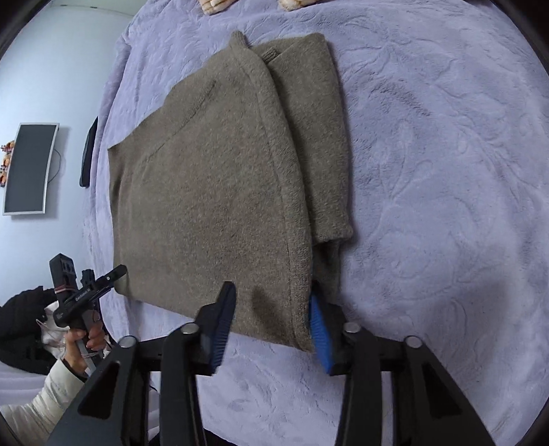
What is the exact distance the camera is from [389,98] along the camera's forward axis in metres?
0.10

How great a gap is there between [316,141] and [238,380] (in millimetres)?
208

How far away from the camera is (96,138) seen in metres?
0.55

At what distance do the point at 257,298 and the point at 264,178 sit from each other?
0.08 meters

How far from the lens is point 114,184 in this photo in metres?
0.32

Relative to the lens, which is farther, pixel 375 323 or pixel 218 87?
pixel 218 87

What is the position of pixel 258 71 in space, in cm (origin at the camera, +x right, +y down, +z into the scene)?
(-1.1, -11.2, 13.1)

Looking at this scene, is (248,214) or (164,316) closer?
(248,214)

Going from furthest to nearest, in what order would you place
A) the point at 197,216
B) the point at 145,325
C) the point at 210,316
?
1. the point at 145,325
2. the point at 197,216
3. the point at 210,316

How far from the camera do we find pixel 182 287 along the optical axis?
19.8 centimetres

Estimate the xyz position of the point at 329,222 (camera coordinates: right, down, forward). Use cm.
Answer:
(3.0, 0.0, 11.6)

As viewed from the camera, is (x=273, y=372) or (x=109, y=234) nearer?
(x=273, y=372)

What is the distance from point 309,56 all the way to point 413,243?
0.14 meters

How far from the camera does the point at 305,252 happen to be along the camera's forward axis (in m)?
0.12

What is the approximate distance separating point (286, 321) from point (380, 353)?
0.07 meters

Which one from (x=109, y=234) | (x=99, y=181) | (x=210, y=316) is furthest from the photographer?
(x=99, y=181)

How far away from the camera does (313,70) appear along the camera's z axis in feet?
0.38

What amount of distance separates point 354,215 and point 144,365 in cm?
12.8

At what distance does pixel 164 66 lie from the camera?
0.918 feet

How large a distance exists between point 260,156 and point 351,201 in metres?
0.06

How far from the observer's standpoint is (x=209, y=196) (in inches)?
6.51

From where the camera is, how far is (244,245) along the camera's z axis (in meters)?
0.14

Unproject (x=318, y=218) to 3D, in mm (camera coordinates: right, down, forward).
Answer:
(25, -3, 119)
